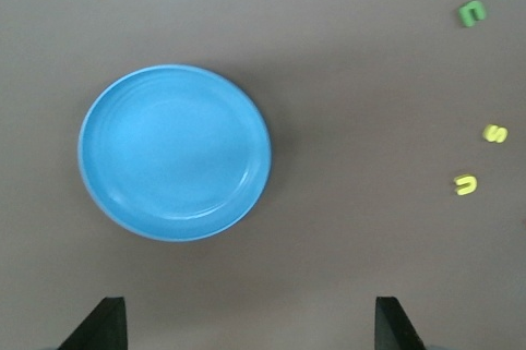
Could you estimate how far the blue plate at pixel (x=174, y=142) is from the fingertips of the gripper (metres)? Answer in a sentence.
The Euclidean distance from the gripper fingertips to the blue plate at pixel (x=174, y=142) is 0.318 m.

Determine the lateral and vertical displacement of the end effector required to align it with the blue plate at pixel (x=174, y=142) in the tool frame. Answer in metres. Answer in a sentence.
In the tool frame, pointing the fingers straight at the blue plate at pixel (x=174, y=142) calls for a shift of 0.103 m to the left and 0.041 m up.

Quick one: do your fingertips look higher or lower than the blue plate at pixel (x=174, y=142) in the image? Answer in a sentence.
The fingertips are lower in the image.

